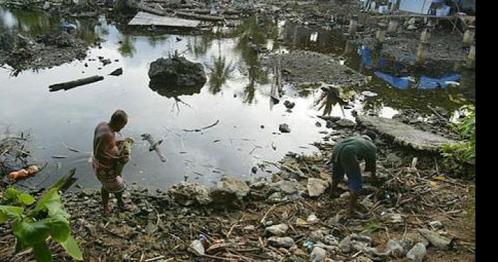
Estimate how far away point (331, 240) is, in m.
4.95
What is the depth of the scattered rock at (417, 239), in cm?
477.0
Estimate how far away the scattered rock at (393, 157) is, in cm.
775.8
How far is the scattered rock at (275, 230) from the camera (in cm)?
521.5
